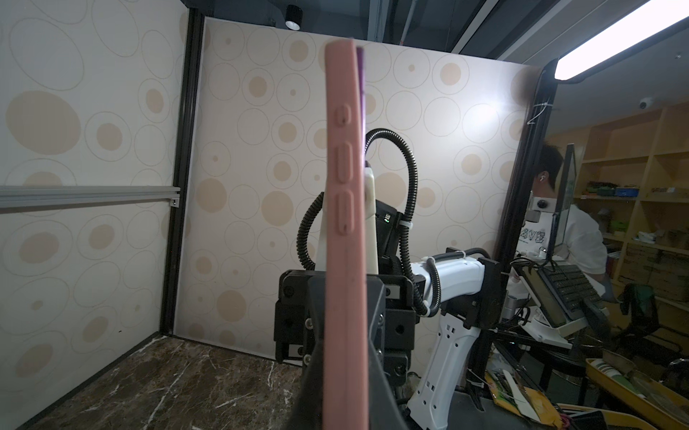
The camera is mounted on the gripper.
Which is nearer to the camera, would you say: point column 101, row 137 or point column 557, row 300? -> That's point column 101, row 137.
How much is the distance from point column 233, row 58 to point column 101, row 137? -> About 0.414 m.
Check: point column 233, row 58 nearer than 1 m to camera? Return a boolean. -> True
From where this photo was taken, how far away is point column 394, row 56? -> It's 0.702 m away.
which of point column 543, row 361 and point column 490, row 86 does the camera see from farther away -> That would be point column 543, row 361.
